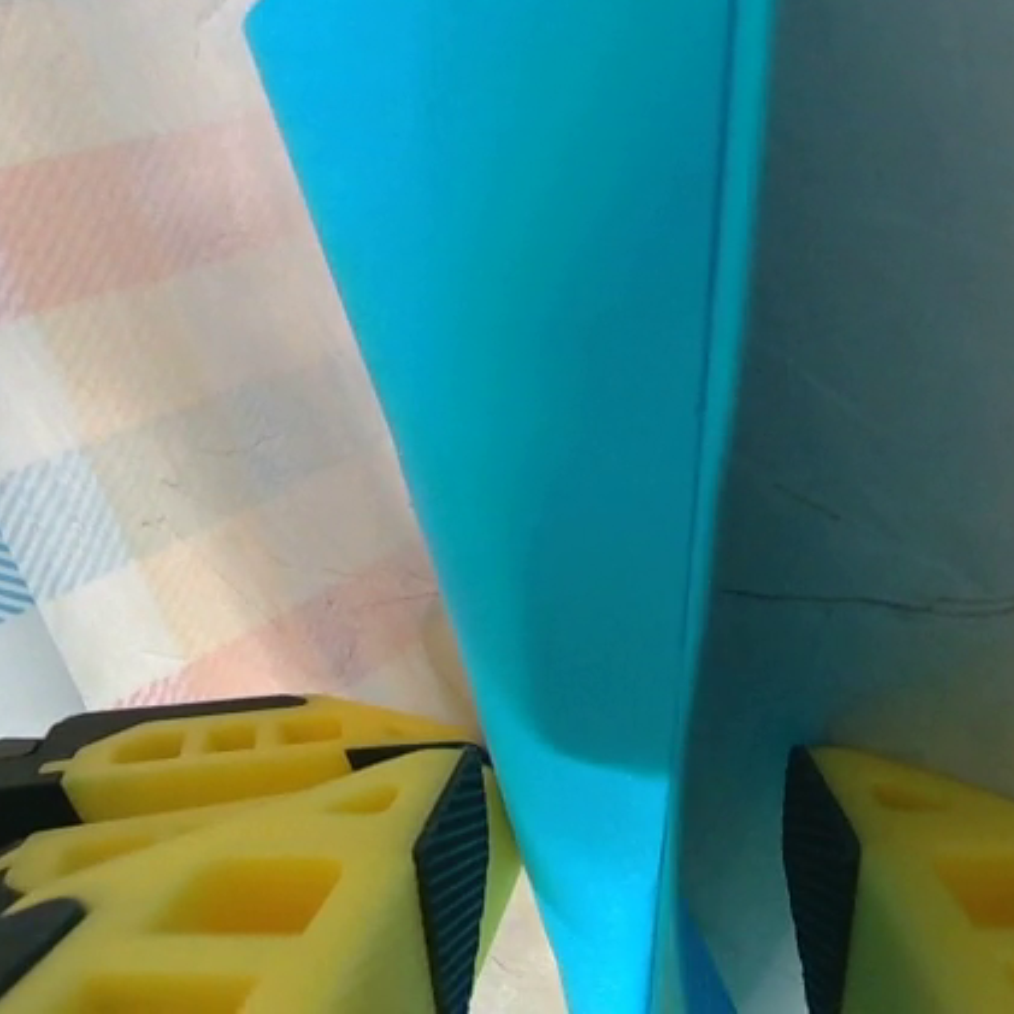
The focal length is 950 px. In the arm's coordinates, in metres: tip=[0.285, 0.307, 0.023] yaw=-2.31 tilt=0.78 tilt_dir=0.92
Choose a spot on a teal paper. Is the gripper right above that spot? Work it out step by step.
Teal paper: pixel (516, 63)
Going straight down, the gripper lands at: (691, 748)
Error right in the image: about -0.018 m
Error up in the image: about 0.066 m
Image right, in the arm's axes = (cos(yaw), sin(yaw)) = (cos(-2.31), sin(-2.31)) = (-0.674, -0.739)
Image up, in the arm's axes = (-sin(yaw), cos(yaw)) = (0.739, -0.674)
Move = error right * image right + error up * image up = -0.018 * (-0.674, -0.739) + 0.066 * (0.739, -0.674) = (0.061, -0.031) m
Target = tip + move = (0.285, 0.307) + (0.061, -0.031) = (0.346, 0.276) m
Length of the move = sqrt(0.061^2 + (-0.031)^2) = 0.068 m
Lined up (within 0.02 m)? 0.068 >= 0.02, so no
